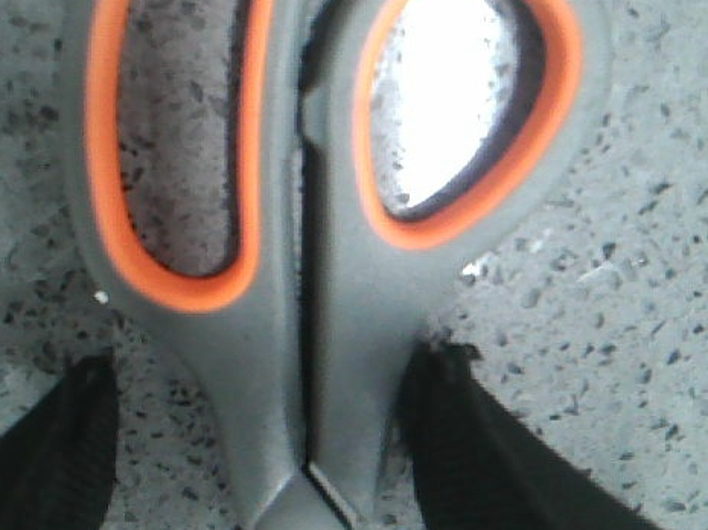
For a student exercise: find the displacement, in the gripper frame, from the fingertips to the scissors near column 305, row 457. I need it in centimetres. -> Right 0.6 cm, down 1.1 cm, forward 0.4 cm
